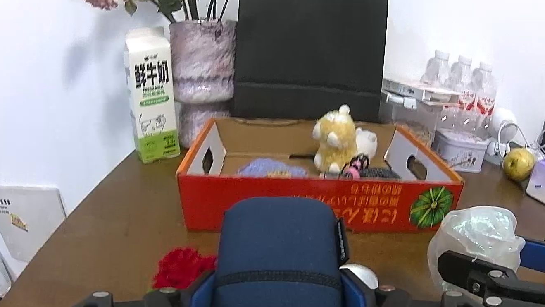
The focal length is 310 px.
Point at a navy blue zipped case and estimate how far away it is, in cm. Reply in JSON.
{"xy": [281, 255], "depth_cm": 14.0}
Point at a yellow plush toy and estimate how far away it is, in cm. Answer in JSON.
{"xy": [334, 137], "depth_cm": 41.1}
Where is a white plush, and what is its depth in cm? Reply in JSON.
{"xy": [365, 141], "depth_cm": 46.7}
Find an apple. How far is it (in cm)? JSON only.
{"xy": [518, 164], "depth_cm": 48.1}
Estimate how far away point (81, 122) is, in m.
0.641
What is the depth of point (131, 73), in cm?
42.5
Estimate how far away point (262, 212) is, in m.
0.164
